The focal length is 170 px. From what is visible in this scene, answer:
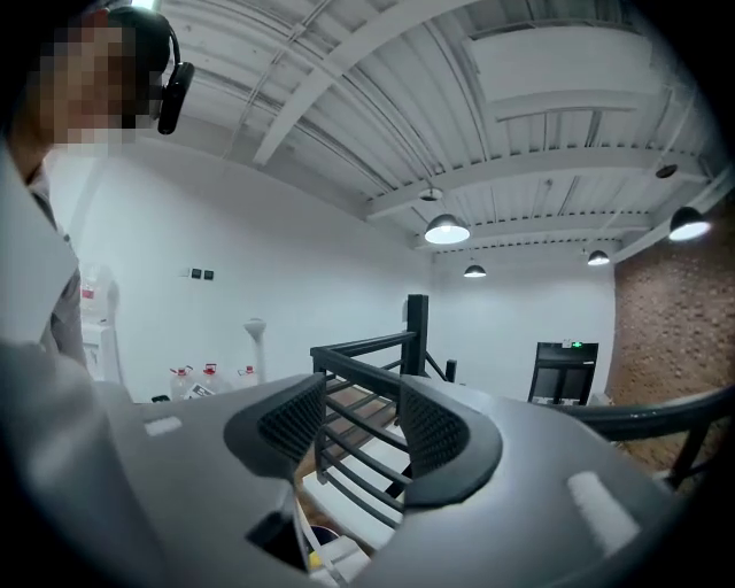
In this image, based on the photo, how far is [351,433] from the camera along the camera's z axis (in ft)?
3.014

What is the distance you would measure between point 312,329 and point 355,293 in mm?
907

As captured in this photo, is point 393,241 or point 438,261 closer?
point 393,241

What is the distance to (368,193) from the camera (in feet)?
8.835

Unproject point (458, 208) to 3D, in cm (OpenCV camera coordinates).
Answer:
(178.4, -152.1, 281.3)

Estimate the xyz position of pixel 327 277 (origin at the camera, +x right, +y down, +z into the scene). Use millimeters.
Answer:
(-492, -180, 2403)

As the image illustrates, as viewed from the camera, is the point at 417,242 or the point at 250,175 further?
the point at 417,242

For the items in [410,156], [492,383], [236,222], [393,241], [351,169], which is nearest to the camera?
[236,222]

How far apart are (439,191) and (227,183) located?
2.284 m

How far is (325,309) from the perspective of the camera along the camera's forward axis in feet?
7.797

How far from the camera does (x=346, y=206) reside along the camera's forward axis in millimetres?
2620

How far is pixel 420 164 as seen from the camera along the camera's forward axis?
192.8 centimetres

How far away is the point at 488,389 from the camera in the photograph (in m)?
4.047

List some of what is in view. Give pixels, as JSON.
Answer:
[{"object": "dustpan", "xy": [334, 557]}, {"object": "dark trash can", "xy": [319, 533]}]

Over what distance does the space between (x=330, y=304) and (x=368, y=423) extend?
1.963m

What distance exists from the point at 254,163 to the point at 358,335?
9.313 feet

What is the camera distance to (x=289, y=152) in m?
1.754

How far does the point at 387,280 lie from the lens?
3435 mm
